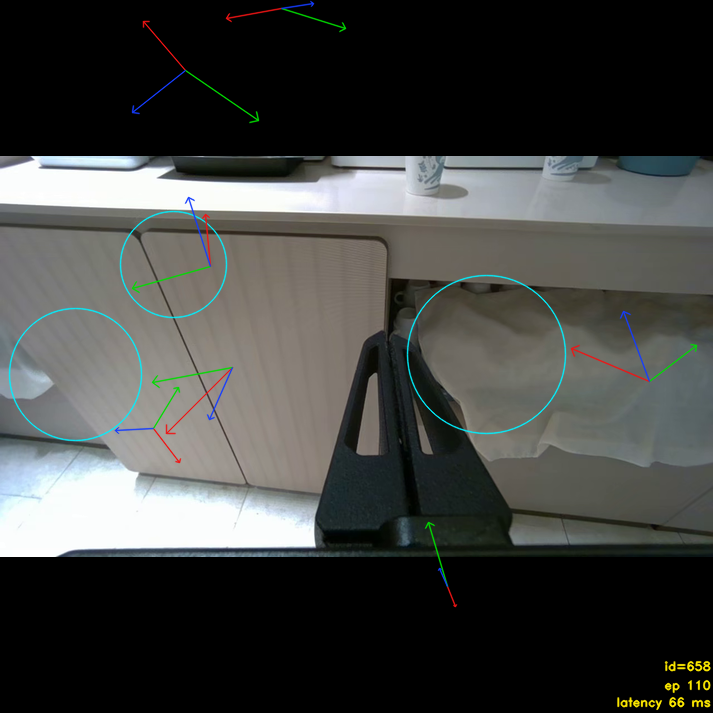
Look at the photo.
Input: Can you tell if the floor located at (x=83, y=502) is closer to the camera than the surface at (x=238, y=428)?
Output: No
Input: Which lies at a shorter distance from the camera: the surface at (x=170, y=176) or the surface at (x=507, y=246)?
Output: The surface at (x=507, y=246)
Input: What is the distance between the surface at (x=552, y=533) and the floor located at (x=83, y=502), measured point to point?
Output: Approximately 146.3 centimetres
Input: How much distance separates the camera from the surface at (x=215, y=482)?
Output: Approximately 119.7 centimetres
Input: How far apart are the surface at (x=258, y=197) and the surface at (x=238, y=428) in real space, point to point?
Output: Approximately 57.8 centimetres
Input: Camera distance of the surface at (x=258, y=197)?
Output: Approximately 59.3 centimetres
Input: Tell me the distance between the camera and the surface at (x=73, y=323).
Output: Approximately 76.0 centimetres
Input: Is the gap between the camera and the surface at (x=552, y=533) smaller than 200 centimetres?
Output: Yes
